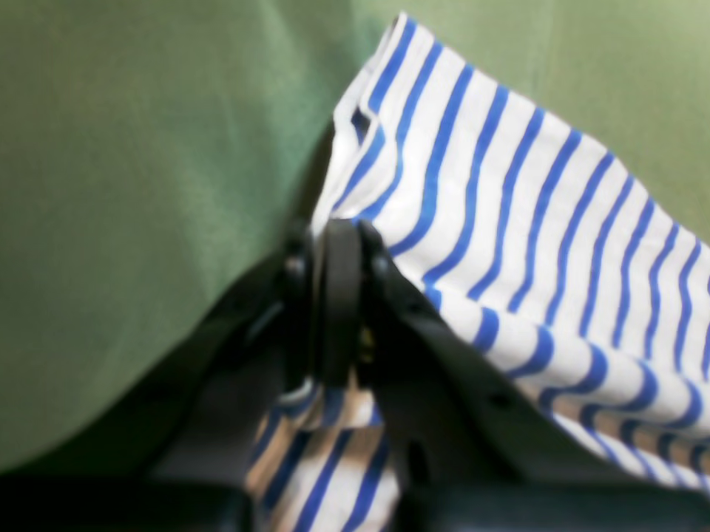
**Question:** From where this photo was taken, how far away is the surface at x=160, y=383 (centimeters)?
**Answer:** Somewhere near 6.2 centimeters.

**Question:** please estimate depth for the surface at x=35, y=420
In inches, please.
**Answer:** I'd estimate 5.1 inches.

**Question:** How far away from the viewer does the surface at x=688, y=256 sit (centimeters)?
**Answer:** 20.9 centimeters from the camera.

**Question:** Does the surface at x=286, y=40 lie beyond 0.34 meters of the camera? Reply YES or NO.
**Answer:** NO

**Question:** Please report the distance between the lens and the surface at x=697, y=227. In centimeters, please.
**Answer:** Depth: 21.3 centimeters.

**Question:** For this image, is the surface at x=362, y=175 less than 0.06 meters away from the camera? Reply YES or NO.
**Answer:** NO

